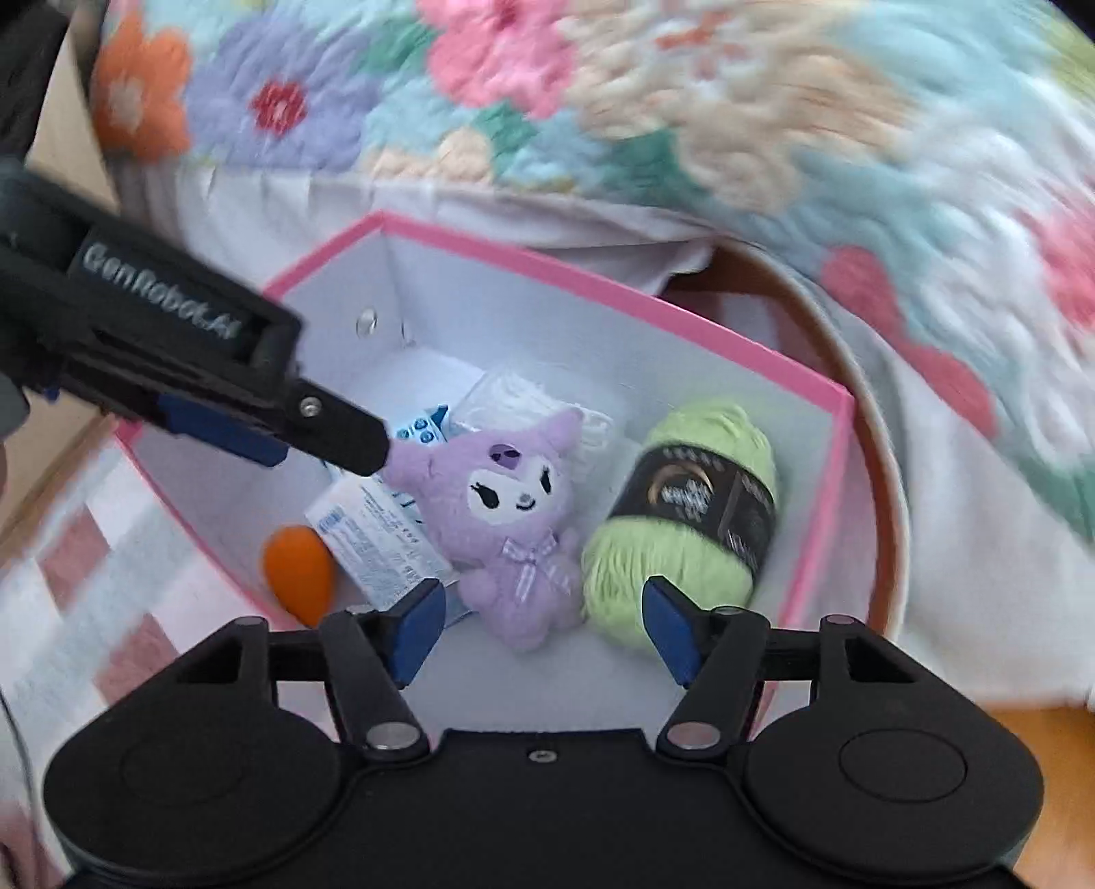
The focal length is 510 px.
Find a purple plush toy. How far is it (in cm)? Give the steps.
Location: (492, 495)
Edge pixels: (479, 431), (517, 649)
Size in the image = sqrt((517 - 479)**2 + (649 - 431)**2) = 221 px
Real size ~ 10.2 cm
Depth = focal length * real size / size in the image = 510 * 10.2 / 221 = 23.5 cm
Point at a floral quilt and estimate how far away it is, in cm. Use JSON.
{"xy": [910, 149], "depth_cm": 11.1}
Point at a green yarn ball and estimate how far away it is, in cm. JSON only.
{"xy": [629, 550], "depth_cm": 21.0}
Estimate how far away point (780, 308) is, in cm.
23.7
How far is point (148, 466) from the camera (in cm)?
20.0
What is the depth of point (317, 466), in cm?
30.1
